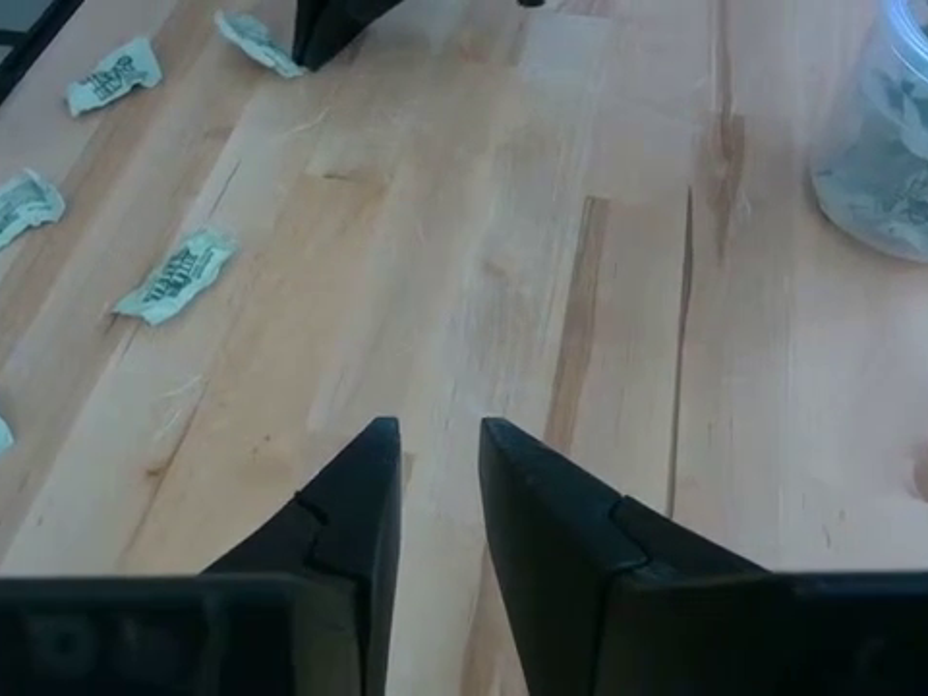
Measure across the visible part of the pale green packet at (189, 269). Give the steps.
Physical size: about 5.4 cm
Edges: (140, 316), (227, 234)
Size in the image = sqrt((227 - 140)^2 + (316 - 234)^2) = 120 px
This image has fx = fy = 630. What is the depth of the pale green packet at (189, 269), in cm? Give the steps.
Distance from the camera = focal length * physical size / size in the image = 630 * 5.4 / 120 = 28.4 cm
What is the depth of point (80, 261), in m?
0.285
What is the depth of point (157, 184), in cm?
30.4
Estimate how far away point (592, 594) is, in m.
0.065
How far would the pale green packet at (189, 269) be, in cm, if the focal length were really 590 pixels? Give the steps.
Distance from the camera = focal length * physical size / size in the image = 590 * 5.4 / 120 = 26.6 cm
